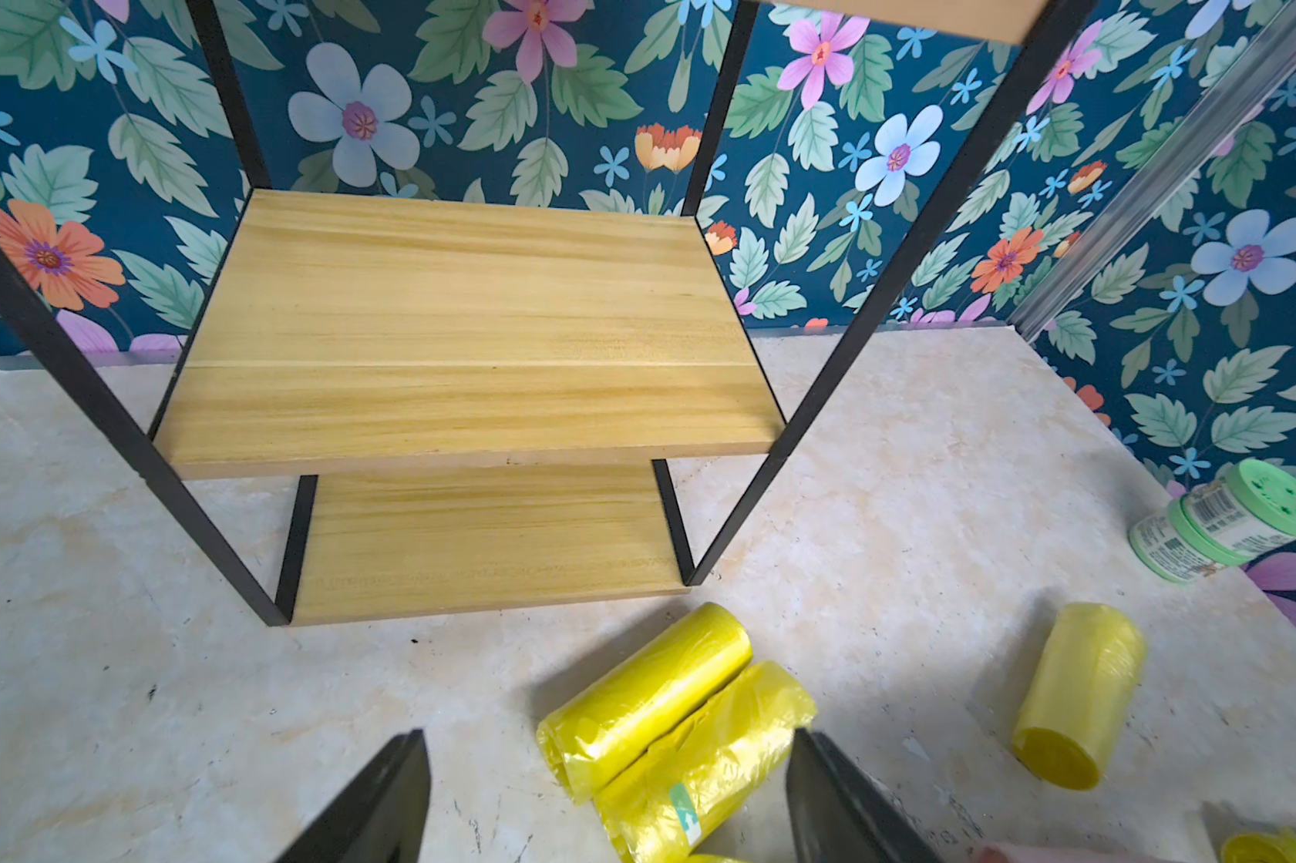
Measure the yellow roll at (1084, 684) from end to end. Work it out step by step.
True size ~ 13.9 cm
Edge pixels: (1047, 780), (1114, 609)
Size in the image = sqrt((1114 - 1047)**2 + (780 - 609)**2) = 184 px
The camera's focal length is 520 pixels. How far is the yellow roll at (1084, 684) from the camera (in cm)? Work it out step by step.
Depth = focal length * true size / size in the image = 520 * 13.9 / 184 = 39.3 cm
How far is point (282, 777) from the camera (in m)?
0.30
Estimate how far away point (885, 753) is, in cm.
36.5
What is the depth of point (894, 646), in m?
0.41
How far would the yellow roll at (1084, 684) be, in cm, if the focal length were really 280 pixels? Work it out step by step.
Depth = focal length * true size / size in the image = 280 * 13.9 / 184 = 21.2 cm
